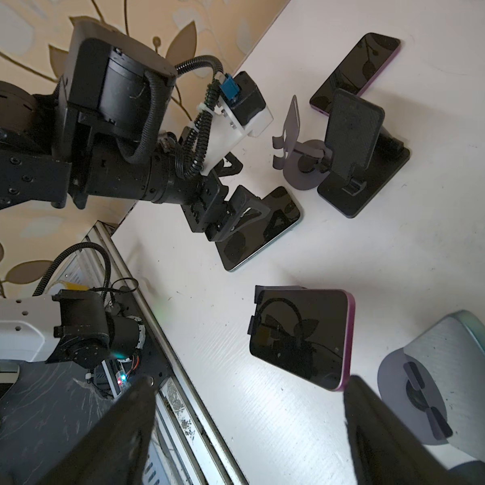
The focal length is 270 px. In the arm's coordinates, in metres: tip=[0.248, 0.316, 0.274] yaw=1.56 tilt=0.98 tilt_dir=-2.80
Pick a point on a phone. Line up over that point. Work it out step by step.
Phone: at (302, 336)
Spot straight below the gripper: (328, 382)
Error right in the image ~ -0.022 m
Error up in the image ~ 0.033 m
Image right, in the arm's axes = (cos(yaw), sin(yaw)) = (cos(1.56), sin(1.56)) = (0.011, 1.000)
Image up, in the arm's axes = (-sin(yaw), cos(yaw)) = (-1.000, 0.011)
Move = error right * image right + error up * image up = -0.022 * (0.011, 1.000) + 0.033 * (-1.000, 0.011) = (-0.033, -0.022) m
Target = tip + move = (0.248, 0.316) + (-0.033, -0.022) = (0.215, 0.294) m
Length of the move = sqrt((-0.033)**2 + (-0.022)**2) = 0.040 m
Lined up before moving (within 0.02 m)? 0.040 >= 0.02, so no
